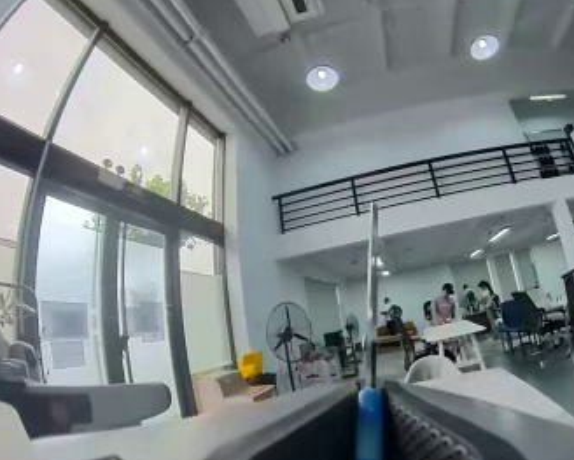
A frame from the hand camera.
less depth (point (399, 147) vs point (510, 322)) = point (510, 322)
point (335, 235) distance from point (237, 368) (m) = 2.59
far object point (527, 167) vs point (567, 233) = point (527, 167)
point (237, 368) distance from viewpoint (m) = 3.51
